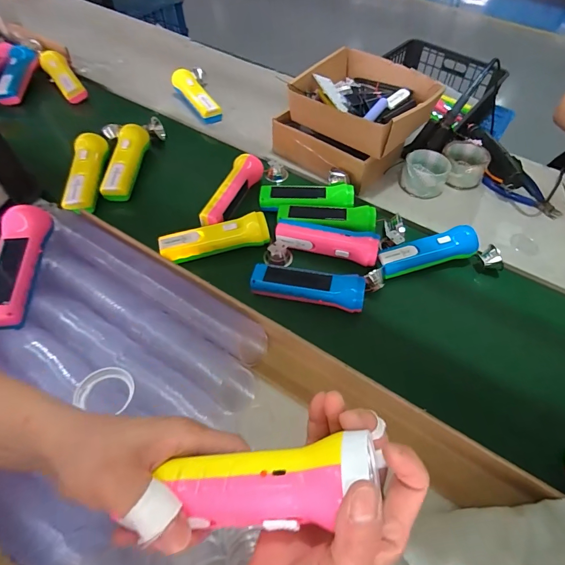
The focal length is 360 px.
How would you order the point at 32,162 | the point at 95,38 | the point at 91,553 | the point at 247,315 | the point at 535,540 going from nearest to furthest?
the point at 535,540 → the point at 91,553 → the point at 247,315 → the point at 32,162 → the point at 95,38

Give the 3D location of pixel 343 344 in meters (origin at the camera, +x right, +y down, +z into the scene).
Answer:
(0.090, 0.088, 0.523)

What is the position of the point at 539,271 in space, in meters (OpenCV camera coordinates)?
(0.410, -0.018, 0.538)

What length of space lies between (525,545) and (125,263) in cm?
51.7

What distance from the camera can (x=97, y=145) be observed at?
666mm

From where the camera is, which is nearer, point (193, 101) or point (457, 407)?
point (457, 407)

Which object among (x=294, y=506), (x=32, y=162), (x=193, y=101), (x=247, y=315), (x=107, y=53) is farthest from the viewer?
(x=107, y=53)

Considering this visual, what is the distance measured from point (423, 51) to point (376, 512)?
166.0 cm

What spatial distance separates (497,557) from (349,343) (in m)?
0.275

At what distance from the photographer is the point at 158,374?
17.18 inches

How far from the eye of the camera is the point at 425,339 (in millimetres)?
499

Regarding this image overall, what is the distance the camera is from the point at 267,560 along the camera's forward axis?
225mm

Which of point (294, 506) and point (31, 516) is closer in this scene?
point (294, 506)

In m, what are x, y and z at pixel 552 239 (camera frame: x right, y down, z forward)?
(0.467, -0.075, 0.579)

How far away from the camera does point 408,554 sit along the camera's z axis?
309mm

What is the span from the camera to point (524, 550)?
299mm

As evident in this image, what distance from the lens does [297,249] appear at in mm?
562

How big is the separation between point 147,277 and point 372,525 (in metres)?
0.397

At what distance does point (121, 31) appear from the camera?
109.2 cm

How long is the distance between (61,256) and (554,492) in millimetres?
629

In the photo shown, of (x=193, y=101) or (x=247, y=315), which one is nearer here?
(x=247, y=315)

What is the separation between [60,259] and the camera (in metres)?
0.515

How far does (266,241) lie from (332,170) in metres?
0.184
